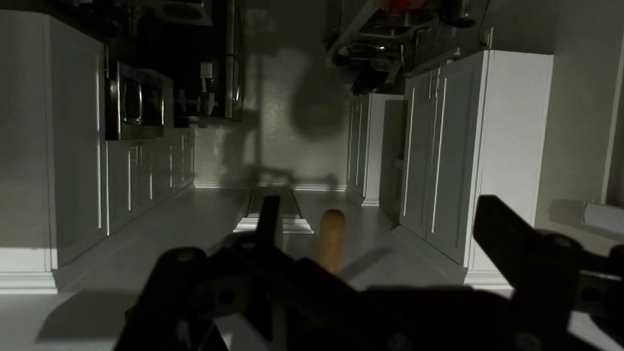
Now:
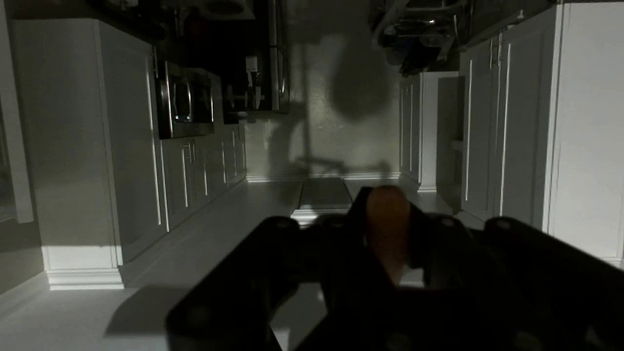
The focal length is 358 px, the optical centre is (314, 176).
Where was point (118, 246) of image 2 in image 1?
[53, 249]
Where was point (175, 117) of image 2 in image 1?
[124, 118]
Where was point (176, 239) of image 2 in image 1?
[116, 243]
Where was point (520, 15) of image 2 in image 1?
[457, 52]
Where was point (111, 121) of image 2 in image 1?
[56, 119]
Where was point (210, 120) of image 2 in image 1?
[160, 123]
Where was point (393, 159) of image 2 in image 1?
[340, 172]
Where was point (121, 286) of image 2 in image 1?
[54, 291]
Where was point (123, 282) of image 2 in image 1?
[56, 287]
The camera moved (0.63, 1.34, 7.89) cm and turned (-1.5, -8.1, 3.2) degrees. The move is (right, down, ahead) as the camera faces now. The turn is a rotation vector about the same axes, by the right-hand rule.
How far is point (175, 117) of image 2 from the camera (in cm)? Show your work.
In image 1: (124, 118)
Lens distortion: small
Without the rotation = (124, 118) rotated by (1.5, 8.1, -3.2) degrees = (181, 121)
Disparity in x = 181 − 175 = 6 px, too small to triangulate
Depth by eye ≈ 205.4 cm
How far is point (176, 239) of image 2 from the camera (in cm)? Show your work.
In image 1: (116, 243)
Lens distortion: small
Without the rotation = (116, 243) rotated by (1.5, 8.1, -3.2) degrees = (182, 238)
Disparity in x = 182 − 176 = 6 px, too small to triangulate
Depth by eye ≈ 203.9 cm
